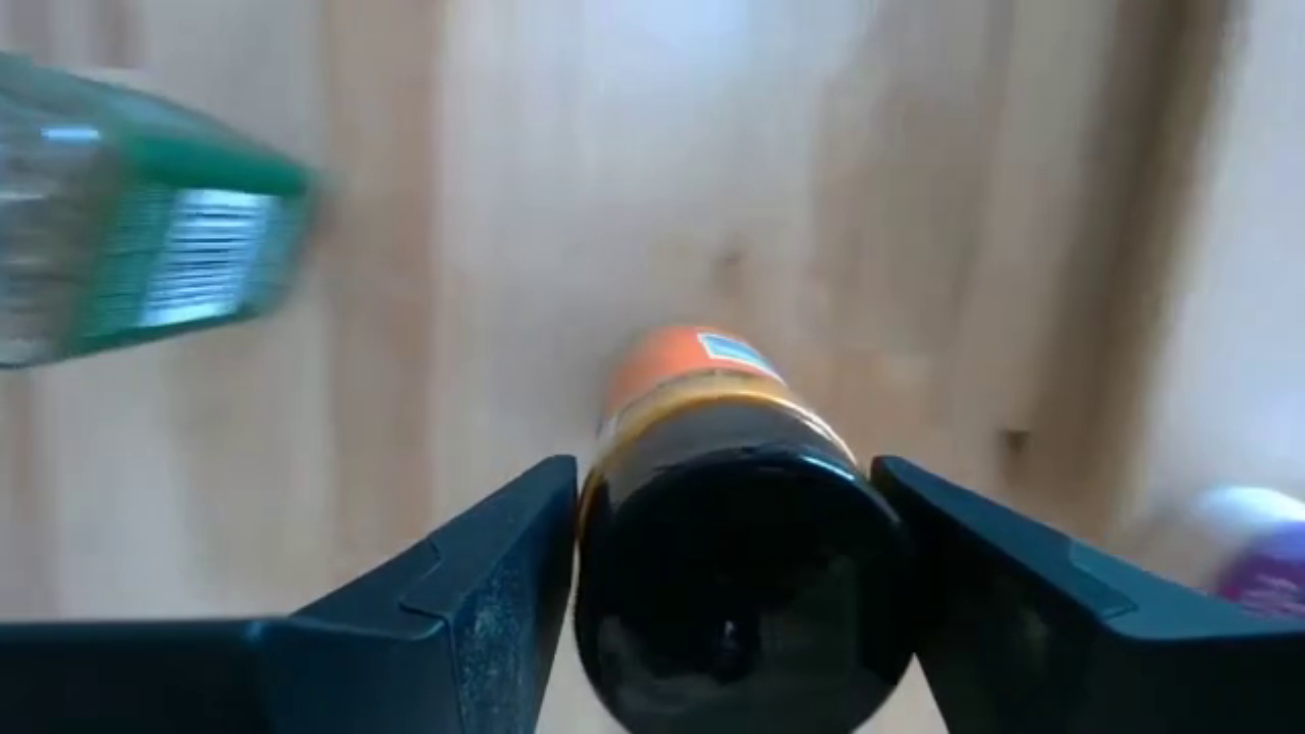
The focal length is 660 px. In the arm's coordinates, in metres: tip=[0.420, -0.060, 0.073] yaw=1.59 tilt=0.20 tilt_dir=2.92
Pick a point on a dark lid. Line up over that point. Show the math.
Dark lid: pixel (745, 602)
Going straight down, the gripper lands at: (728, 481)
Gap right in the image ~ -0.002 m
Gap up in the image ~ -0.005 m
Image right, in the arm's axes = (cos(yaw), sin(yaw)) = (cos(1.59), sin(1.59)) = (-0.019, 1.000)
Image up, in the arm's axes = (-sin(yaw), cos(yaw)) = (-1.000, -0.019)
Move = gap right * image right + gap up * image up = -0.002 * (-0.019, 1.000) + (-0.005) * (-1.000, -0.019) = (0.005, -0.002) m
Target = tip + move = (0.420, -0.060) + (0.005, -0.002) = (0.425, -0.062) m
Distance to move = sqrt(0.005**2 + (-0.002)**2) = 0.005 m
Lined up before the move (within 0.02 m)? 0.005 < 0.02, so yes
